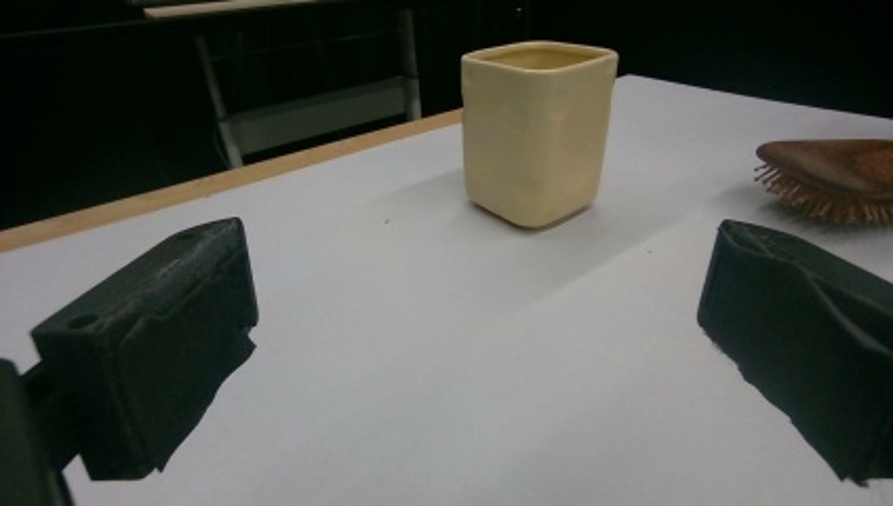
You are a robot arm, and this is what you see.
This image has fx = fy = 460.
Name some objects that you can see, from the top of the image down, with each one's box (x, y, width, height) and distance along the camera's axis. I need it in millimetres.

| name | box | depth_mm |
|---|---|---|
| cream ceramic cup | [461, 42, 158, 186] | 274 |
| brown wooden hairbrush | [756, 139, 137, 84] | 307 |

